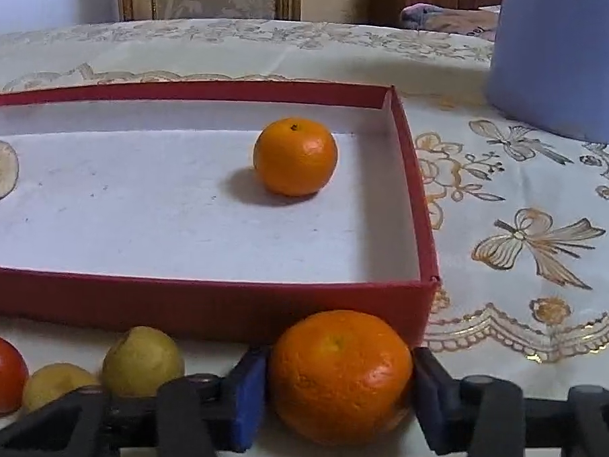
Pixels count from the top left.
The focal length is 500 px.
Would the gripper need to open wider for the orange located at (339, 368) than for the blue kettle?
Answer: no
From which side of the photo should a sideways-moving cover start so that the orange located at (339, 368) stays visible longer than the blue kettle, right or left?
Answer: right
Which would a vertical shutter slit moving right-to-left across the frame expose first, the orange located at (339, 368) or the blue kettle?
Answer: the blue kettle
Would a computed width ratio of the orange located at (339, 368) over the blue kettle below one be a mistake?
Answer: no
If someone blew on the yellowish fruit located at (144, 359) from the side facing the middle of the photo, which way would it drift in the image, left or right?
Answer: left
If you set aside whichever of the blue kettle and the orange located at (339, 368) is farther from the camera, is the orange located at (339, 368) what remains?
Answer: yes
